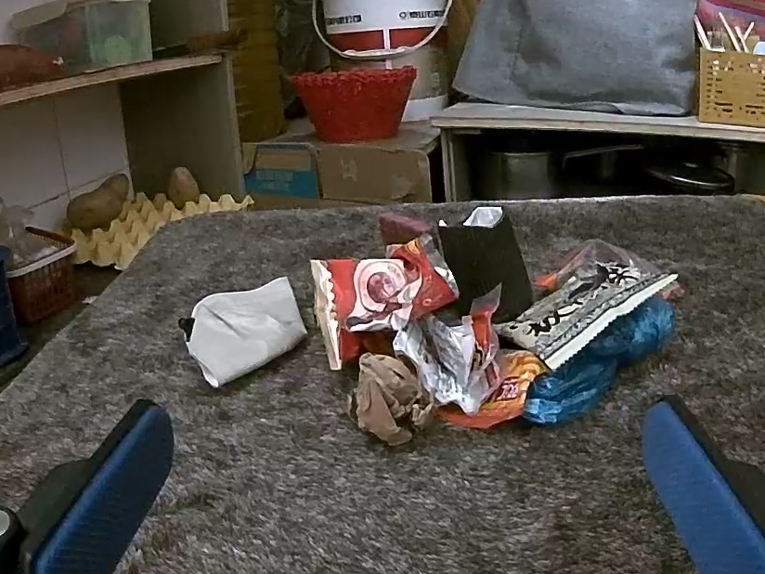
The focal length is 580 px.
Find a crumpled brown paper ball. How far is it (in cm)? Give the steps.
Position in the image: (391, 397)
Opposite edges: (385, 444), (400, 360)
Size in the image = √((400 − 385)² + (444 − 360)²) = 85 px
Actual size ≈ 4.5 cm
Depth = focal length × actual size ÷ size in the image = 580 × 4.5 ÷ 85 = 30.7 cm
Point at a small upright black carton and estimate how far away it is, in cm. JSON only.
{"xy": [484, 262], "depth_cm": 37.9}
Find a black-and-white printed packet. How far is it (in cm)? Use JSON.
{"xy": [590, 299], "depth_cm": 31.9}
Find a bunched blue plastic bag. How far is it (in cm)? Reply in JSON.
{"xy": [600, 359], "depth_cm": 32.0}
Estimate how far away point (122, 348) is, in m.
0.40
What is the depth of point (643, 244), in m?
0.53
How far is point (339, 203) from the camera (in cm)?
97.6
